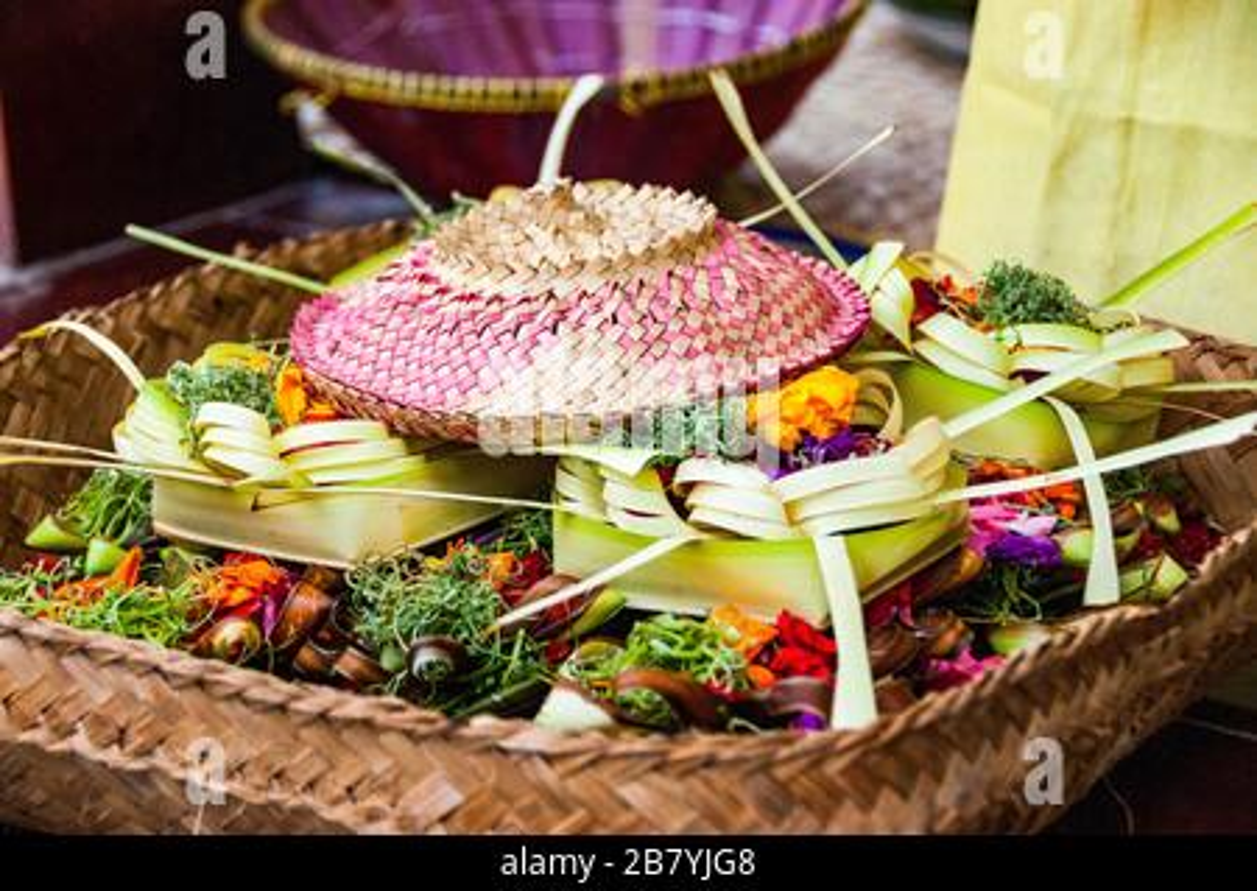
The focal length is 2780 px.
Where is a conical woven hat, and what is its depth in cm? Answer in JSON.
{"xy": [574, 317], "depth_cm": 83.1}
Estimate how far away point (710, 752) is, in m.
0.700
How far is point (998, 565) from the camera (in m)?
0.827
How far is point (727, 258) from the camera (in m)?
0.863
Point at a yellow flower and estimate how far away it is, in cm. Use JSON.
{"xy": [805, 409], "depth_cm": 81.4}
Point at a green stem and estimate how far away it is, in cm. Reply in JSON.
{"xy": [224, 261], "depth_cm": 98.7}
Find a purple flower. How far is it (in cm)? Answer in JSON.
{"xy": [828, 451], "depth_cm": 80.8}
